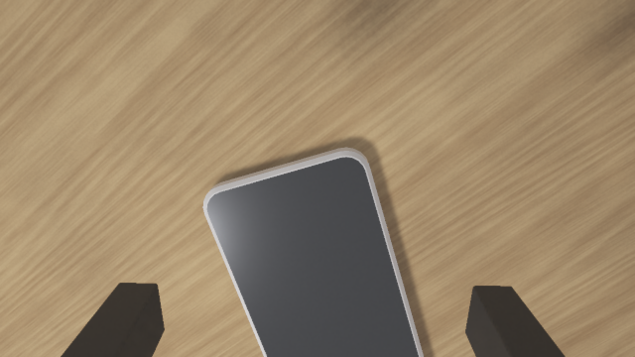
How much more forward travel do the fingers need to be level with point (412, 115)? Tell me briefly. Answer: Point (412, 115): 8.4 cm.
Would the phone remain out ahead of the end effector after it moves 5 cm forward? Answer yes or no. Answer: yes
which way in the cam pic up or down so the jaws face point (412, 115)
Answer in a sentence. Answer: That's a move up.
